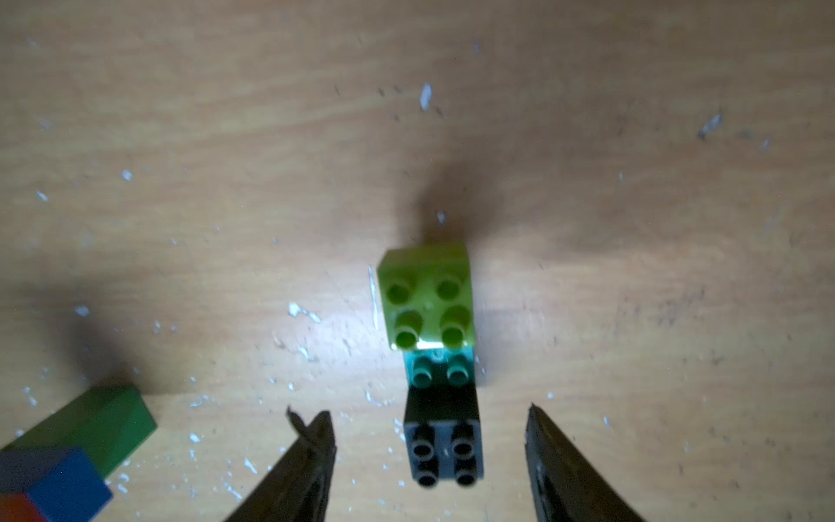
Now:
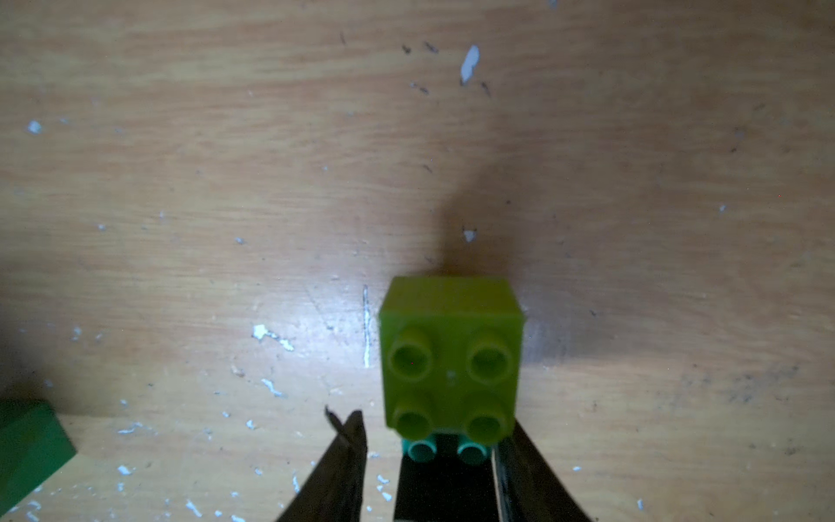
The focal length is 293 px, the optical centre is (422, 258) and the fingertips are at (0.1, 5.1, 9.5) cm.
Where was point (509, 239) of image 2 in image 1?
[470, 217]
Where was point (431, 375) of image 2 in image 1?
[416, 304]
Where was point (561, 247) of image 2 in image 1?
[509, 218]
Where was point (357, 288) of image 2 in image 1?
[364, 267]
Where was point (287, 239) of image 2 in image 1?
[309, 235]
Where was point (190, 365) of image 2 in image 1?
[243, 342]
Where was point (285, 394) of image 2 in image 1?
[317, 358]
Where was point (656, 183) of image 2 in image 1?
[570, 163]
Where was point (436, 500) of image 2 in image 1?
[434, 404]
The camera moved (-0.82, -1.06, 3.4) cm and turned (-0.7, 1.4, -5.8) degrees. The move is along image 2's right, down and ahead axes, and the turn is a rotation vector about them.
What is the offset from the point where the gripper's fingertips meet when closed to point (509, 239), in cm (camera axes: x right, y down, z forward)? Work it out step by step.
Match in image 1: (470, 217)
Lens distortion: small
Without the rotation = (470, 217) rotated by (0.7, -1.4, 5.8) degrees = (467, 218)
Disparity in x = 467 - 509 = -42 px
Pixels from centre = 467 - 422 = 45 px
Depth = (focal length * move right - pixels from centre * move ahead) / disparity = (293 * (-0.82) - 45 * 3.4) / (-42) = (-240.26 - 153) / (-42) = -393.26 / (-42) = 9.4 cm
Right of the camera = (x - centre x) * depth / focal length = (509 - 422) * 9.4 / 293 = 2.8 cm
Down from the camera = (y - centre y) * depth / focal length = (239 - 258) * 9.4 / 293 = -0.6 cm
Offset = (right, down, depth) - fingertips = (2.8, -0.6, 9.4) - (0.1, 5.1, 9.5) = (2.7, -5.7, -0.1) cm
Between the fingers? no
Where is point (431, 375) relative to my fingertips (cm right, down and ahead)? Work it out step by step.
Match in image 1: (416, 304)
Lens distortion: small
Without the rotation = (416, 304) rotated by (0.7, -1.4, 5.8) degrees = (404, 299)
Disparity in y = 299 - 375 = -76 px
Pixels from centre = 299 - 258 = 41 px
Depth = (focal length * move down - pixels from centre * move ahead) / disparity = (293 * (-1.06) - 41 * 3.4) / (-76) = (-310.58 - 139.4) / (-76) = -449.98 / (-76) = 5.9 cm
Right of the camera ~ 0.2 cm
Down from the camera ~ 2.2 cm
Offset = (right, down, depth) - fingertips = (0.2, 2.2, 5.9) - (0.1, 5.1, 9.5) = (0.1, -2.9, -3.6) cm
Between the fingers? no
